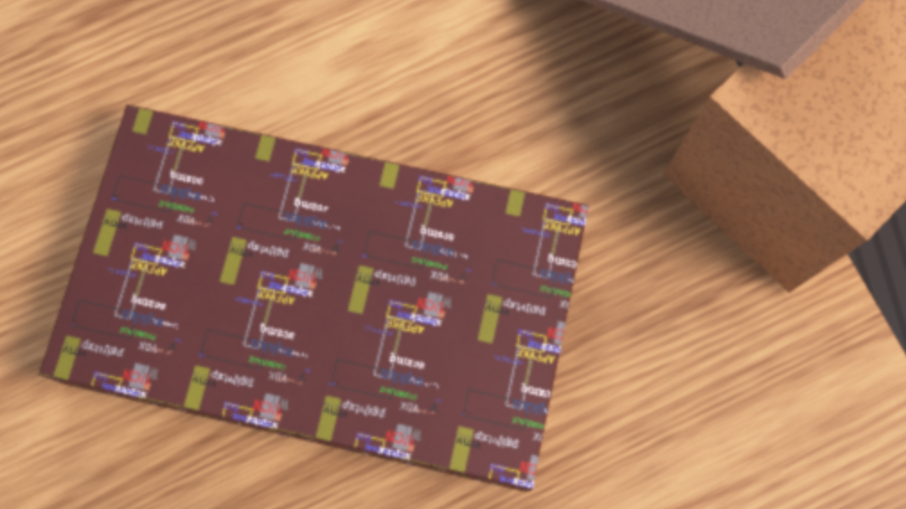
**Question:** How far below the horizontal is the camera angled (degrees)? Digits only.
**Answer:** 78

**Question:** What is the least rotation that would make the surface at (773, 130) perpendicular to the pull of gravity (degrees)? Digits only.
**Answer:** 0

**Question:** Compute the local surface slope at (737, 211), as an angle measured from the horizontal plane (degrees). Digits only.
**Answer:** 90

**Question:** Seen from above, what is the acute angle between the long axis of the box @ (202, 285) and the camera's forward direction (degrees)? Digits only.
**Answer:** 78

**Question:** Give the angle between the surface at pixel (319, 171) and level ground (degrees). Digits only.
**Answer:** 0

